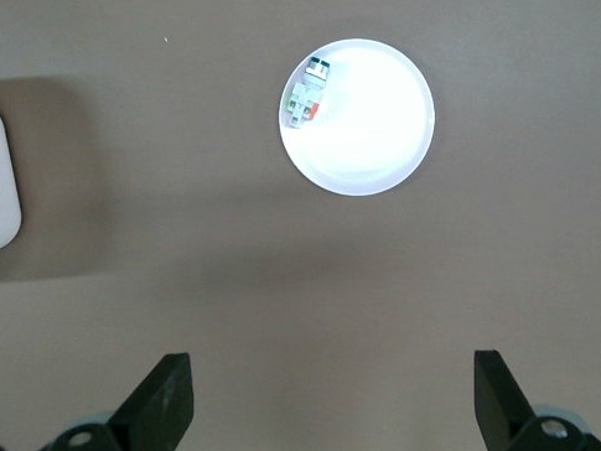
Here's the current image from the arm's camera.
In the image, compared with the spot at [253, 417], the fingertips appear higher.
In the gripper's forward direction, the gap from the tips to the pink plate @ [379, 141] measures 429 millimetres.
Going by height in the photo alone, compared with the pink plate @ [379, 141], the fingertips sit lower.
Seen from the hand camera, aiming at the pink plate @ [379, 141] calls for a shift up.
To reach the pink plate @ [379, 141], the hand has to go right.
